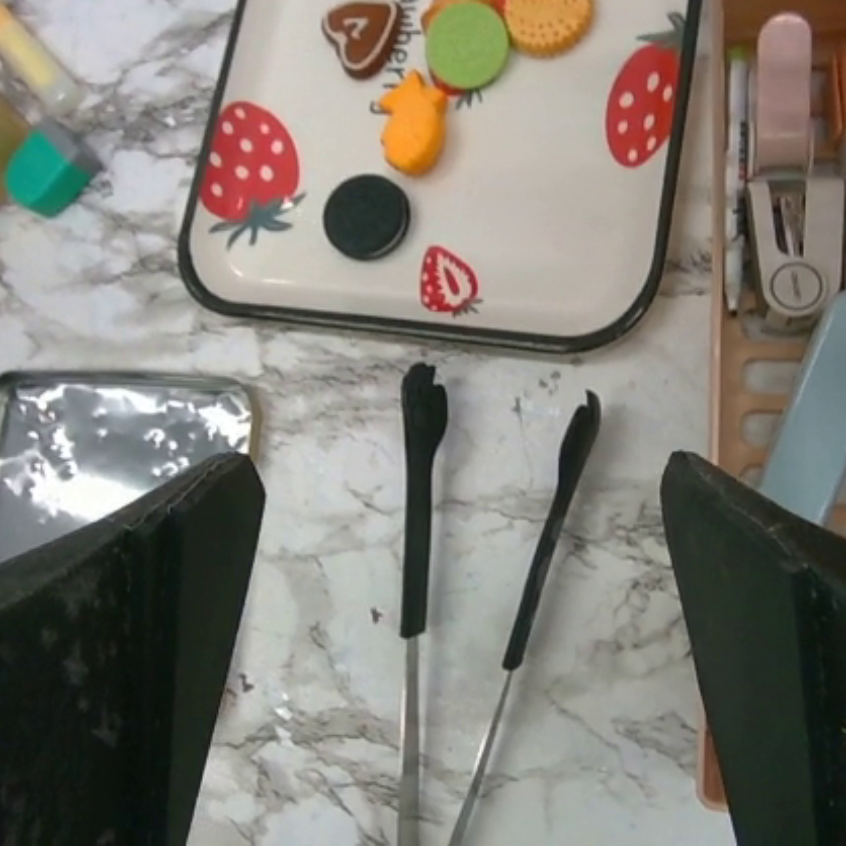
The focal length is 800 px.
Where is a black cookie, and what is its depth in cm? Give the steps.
Location: (367, 209)
Endpoints: (367, 175), (367, 260)
Size in pixels = 260 - 175 = 85 px
True size: about 4.6 cm
Distance from the camera = focal length * true size / size in pixels = 800 * 4.6 / 85 = 43.3 cm
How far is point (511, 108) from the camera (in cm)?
41.5
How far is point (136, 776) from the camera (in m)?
0.099
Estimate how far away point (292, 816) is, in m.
0.376
